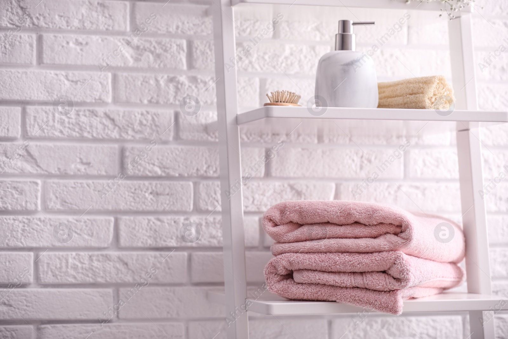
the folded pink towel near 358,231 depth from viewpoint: 1289mm
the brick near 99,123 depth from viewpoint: 1475mm
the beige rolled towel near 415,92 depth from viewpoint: 1373mm
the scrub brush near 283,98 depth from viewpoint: 1353mm
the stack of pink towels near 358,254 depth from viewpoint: 1276mm
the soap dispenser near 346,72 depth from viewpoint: 1333mm
